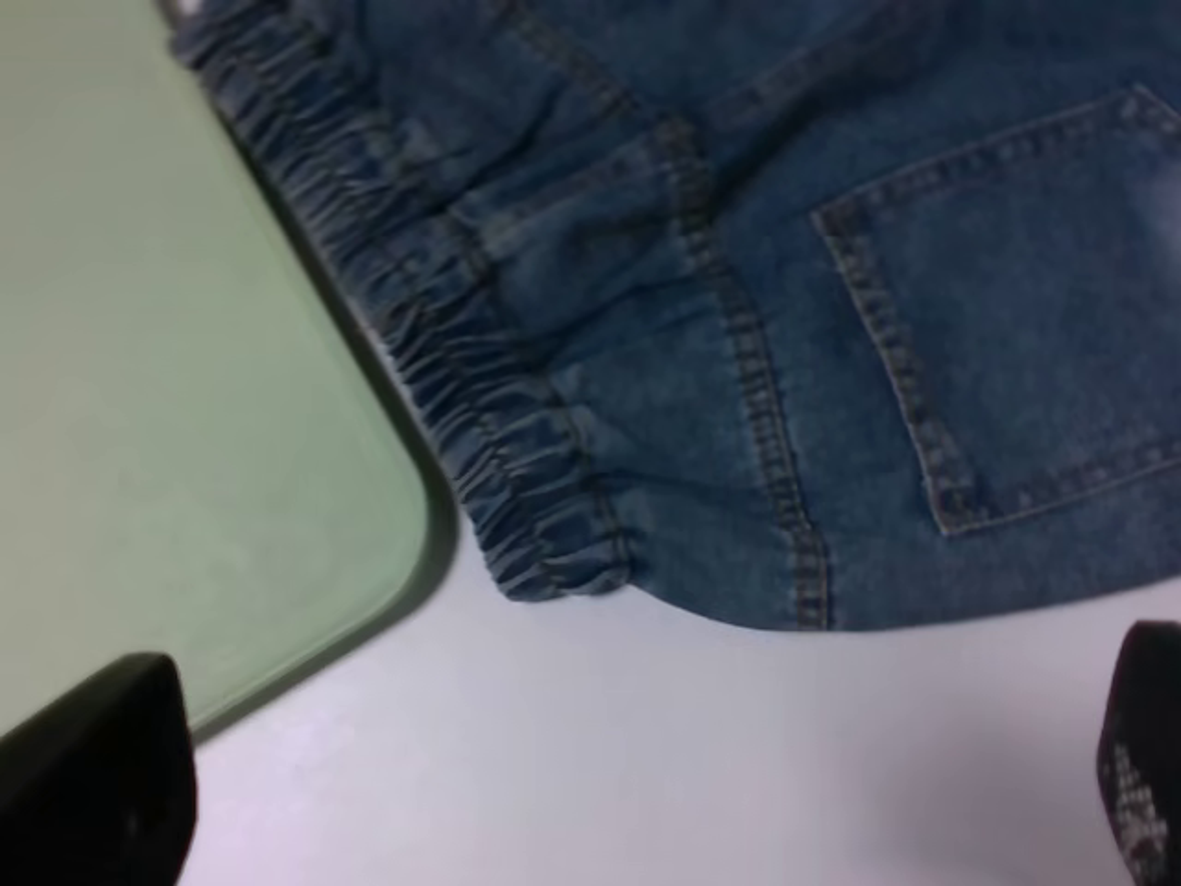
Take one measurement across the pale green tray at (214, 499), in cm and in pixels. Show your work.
Physical size ~ 20.7 cm
Opposite edges: (214, 119), (214, 728)
Apparent size = 728 - 119 = 609 px
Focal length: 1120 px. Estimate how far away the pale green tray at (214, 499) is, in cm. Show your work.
Depth = focal length * physical size / apparent size = 1120 * 20.7 / 609 = 38.1 cm
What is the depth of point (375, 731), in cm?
34.0
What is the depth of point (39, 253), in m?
0.39
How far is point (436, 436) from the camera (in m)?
0.35
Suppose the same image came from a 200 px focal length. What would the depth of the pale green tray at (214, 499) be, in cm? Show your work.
Depth = focal length * physical size / apparent size = 200 * 20.7 / 609 = 6.8 cm
